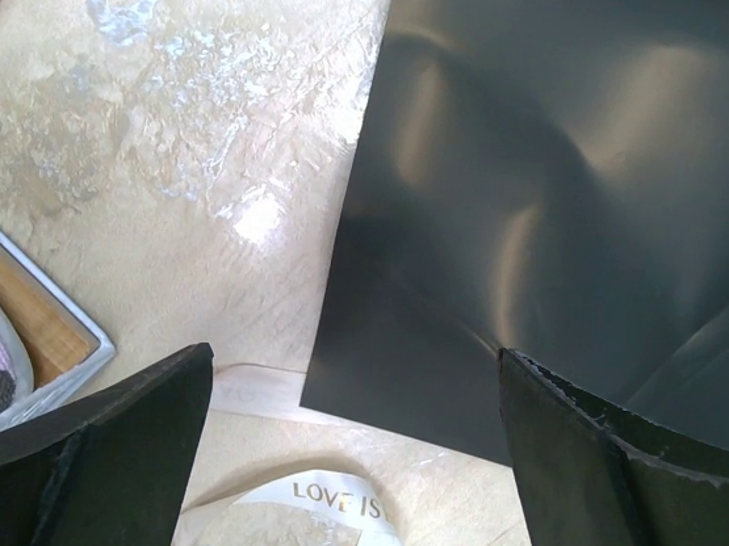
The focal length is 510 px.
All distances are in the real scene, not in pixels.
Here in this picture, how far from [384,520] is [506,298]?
129mm

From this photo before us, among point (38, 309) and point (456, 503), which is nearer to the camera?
point (38, 309)

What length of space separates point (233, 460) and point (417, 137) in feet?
0.626

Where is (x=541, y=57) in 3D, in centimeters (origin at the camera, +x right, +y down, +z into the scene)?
(8.3, -10.2, 23.6)

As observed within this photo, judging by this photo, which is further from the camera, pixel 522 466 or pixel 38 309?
pixel 38 309

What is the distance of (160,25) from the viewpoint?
0.767 feet

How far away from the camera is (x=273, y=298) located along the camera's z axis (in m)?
0.256

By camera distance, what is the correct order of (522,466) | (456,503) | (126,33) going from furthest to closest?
(456,503)
(126,33)
(522,466)

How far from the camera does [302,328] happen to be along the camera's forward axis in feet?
0.848

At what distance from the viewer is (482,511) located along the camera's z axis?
279 mm

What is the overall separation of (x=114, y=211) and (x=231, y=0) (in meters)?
0.112

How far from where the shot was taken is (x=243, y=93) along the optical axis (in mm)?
239

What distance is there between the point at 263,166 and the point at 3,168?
0.122 m

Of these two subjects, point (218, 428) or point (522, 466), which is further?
point (218, 428)

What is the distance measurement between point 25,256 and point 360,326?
0.539 ft

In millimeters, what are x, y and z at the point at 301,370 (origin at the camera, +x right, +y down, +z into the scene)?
(-32, 50, 262)

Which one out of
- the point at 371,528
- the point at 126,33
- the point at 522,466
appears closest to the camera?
the point at 522,466

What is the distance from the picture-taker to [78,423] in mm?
90

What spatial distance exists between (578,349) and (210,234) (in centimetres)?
19.3

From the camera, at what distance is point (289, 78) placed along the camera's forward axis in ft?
0.781

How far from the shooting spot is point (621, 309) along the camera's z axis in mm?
255

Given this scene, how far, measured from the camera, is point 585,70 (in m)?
0.237

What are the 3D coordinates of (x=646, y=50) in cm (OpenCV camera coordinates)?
(13.4, -10.5, 23.6)
